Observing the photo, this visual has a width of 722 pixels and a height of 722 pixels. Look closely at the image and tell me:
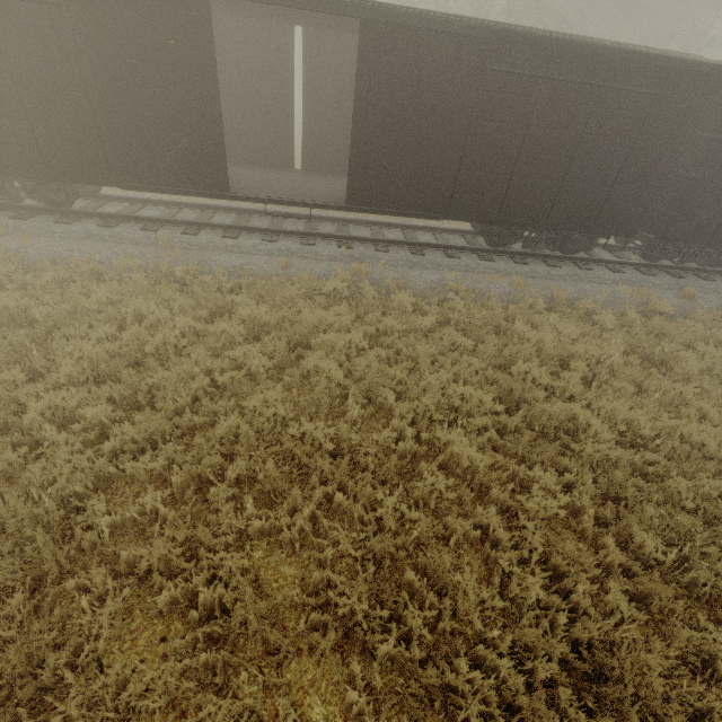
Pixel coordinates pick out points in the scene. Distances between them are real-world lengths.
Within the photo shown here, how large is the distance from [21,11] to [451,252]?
33.3ft

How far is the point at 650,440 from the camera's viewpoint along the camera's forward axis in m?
5.93

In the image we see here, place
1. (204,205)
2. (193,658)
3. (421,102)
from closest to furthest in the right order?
(193,658)
(421,102)
(204,205)

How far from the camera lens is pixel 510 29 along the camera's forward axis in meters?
7.05

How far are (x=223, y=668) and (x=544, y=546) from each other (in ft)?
11.8

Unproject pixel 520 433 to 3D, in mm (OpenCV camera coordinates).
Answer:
(2655, 1210, 6004)

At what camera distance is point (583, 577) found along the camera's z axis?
13.2ft

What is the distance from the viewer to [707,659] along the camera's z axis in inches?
149

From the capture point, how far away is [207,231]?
32.3 feet

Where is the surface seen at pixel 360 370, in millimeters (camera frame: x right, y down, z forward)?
(-10, 164, 6191)

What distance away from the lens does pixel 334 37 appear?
952 centimetres

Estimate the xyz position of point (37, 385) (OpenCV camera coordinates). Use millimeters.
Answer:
(-4739, 356, 5293)

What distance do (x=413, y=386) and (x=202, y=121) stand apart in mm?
7160

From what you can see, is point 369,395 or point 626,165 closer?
point 369,395

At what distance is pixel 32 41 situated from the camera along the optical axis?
678cm

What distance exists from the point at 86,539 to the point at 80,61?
8690mm

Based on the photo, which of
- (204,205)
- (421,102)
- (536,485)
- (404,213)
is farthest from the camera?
(204,205)

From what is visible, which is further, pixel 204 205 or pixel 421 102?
pixel 204 205

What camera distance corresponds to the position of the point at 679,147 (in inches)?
337

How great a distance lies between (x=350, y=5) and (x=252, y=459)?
8.14m

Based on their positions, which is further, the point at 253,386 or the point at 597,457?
the point at 253,386

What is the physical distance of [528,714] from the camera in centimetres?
303

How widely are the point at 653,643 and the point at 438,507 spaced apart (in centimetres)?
236
